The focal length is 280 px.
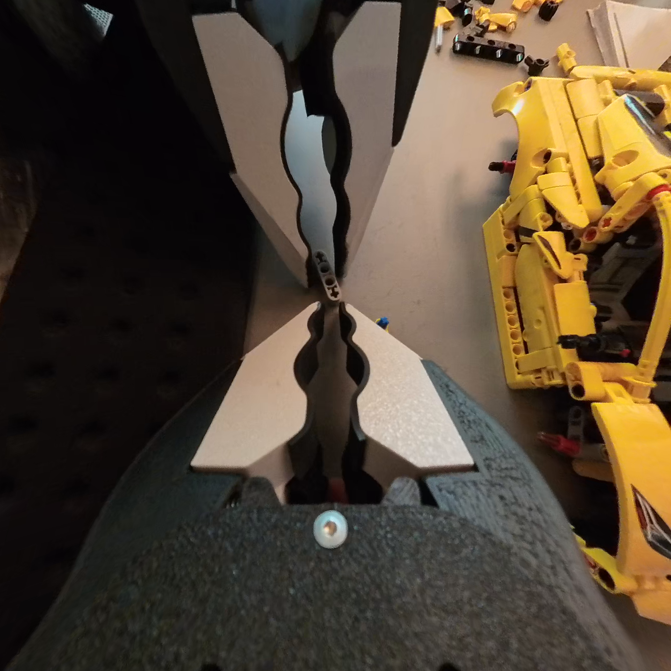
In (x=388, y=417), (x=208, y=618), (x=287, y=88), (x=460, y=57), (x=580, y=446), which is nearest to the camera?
(x=208, y=618)

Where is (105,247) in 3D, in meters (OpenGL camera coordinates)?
(-0.107, 0.041, -0.131)

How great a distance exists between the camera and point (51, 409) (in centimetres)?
11.1

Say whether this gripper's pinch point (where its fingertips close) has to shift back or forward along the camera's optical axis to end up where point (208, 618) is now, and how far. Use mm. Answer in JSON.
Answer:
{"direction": "back", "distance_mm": 112}

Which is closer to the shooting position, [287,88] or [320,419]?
[287,88]

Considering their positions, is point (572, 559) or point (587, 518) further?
point (587, 518)

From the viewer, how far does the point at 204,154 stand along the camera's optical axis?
0.154 metres

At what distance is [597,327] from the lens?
0.436ft

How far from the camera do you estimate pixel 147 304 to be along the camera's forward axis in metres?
0.128

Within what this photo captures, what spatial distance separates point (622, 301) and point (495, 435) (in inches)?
5.49

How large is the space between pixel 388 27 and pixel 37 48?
7.26 inches

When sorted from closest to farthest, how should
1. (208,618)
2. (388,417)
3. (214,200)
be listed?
(208,618)
(388,417)
(214,200)

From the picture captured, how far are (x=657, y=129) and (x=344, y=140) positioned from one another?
137mm

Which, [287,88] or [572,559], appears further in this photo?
[287,88]

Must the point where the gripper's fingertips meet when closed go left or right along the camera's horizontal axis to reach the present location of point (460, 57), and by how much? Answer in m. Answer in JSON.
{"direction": "right", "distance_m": 0.098}

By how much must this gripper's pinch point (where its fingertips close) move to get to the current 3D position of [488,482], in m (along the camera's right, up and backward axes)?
(0.034, -0.047, 0.092)

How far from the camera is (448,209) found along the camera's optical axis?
180mm

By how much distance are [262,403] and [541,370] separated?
0.426ft

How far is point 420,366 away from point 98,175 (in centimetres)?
17.8

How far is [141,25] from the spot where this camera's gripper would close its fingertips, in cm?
20.6

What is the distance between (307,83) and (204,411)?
0.439ft

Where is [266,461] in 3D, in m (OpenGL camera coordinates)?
(-0.016, -0.029, -0.065)

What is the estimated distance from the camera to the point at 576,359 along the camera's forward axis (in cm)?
11.9

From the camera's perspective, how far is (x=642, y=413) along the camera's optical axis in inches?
4.03

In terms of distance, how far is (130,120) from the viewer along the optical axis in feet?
0.497

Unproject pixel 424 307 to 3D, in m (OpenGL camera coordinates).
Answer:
(0.051, 0.016, -0.161)

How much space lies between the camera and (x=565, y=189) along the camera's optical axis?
0.420 ft
